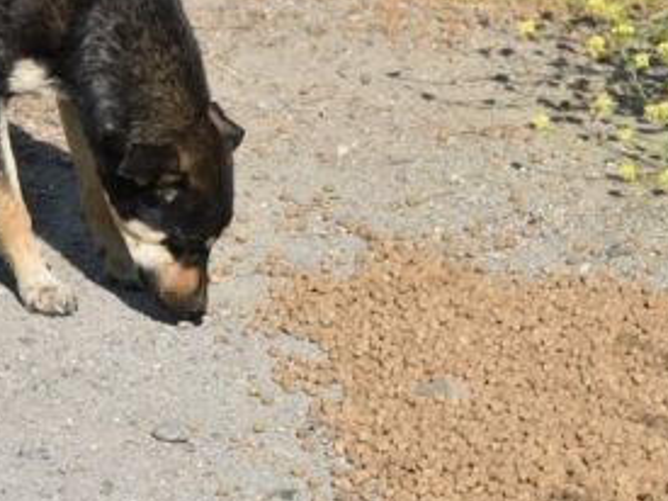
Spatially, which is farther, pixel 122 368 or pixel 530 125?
pixel 530 125

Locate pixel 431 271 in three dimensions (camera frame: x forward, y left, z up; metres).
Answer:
(7.10, -0.31, -0.07)

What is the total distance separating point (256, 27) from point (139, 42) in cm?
252

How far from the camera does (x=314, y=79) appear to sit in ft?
28.3

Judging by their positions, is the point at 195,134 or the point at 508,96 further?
the point at 508,96

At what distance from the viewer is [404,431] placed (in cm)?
617

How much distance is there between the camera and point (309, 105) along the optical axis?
8.40m

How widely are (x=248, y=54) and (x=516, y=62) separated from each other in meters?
1.07

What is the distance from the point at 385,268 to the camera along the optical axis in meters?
7.16

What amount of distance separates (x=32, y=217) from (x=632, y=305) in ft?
7.05

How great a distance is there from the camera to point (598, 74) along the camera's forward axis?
8713mm

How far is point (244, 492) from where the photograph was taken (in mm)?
5975

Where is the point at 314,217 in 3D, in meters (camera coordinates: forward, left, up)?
(7.58, 0.07, 0.11)

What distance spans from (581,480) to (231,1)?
13.0ft

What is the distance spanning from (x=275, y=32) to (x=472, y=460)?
342 cm

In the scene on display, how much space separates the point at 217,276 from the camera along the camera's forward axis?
282 inches

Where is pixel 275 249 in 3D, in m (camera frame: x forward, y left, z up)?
(7.34, 0.20, 0.00)

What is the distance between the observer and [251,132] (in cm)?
817

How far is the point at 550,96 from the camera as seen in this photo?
8513mm

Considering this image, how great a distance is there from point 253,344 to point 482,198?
1.29 m
